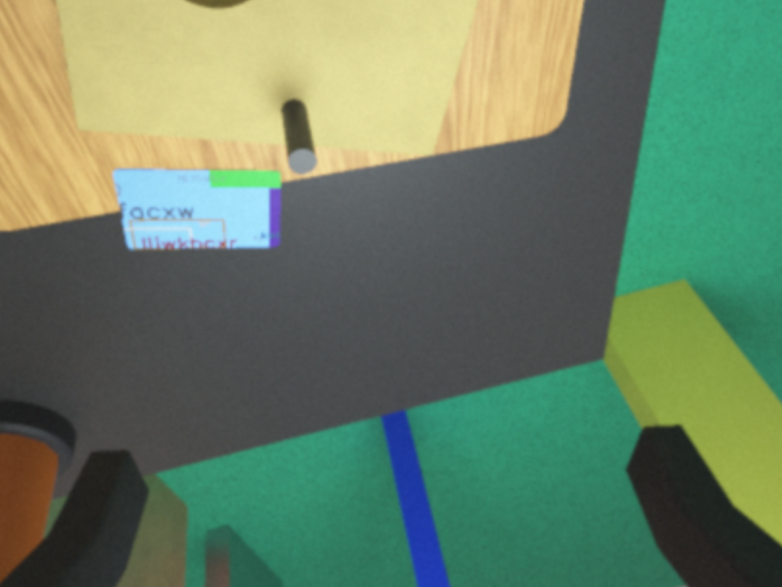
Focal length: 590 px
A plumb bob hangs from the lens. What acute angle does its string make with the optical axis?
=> 47°
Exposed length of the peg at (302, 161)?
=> 4 centimetres
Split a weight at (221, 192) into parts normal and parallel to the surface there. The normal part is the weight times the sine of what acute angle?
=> 90°
